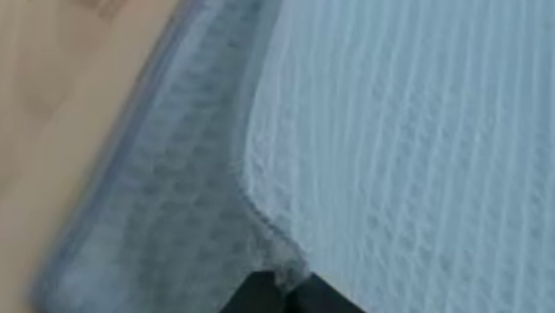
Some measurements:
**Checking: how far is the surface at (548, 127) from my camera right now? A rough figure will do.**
10 inches

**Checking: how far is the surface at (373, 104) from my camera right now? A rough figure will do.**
9 inches

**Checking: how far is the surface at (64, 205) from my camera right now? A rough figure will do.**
6 inches

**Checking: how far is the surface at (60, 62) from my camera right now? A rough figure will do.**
7 inches

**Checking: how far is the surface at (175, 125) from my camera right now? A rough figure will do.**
7 inches

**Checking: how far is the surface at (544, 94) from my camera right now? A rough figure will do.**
10 inches

